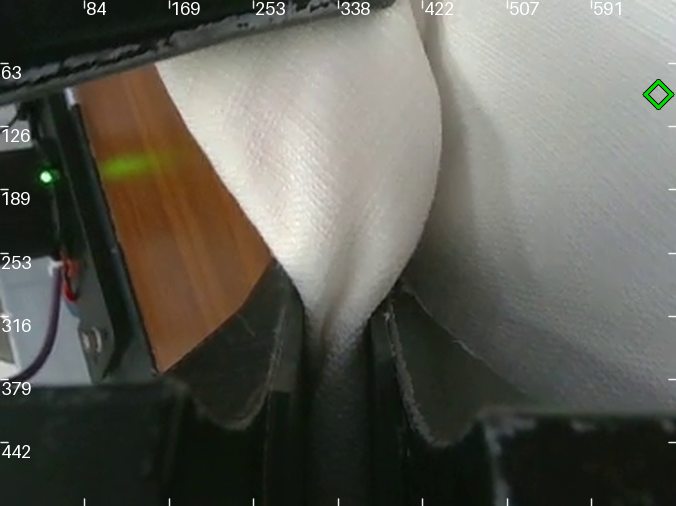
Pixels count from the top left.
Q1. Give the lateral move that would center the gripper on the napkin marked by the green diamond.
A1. 4.2 centimetres to the right, approximately.

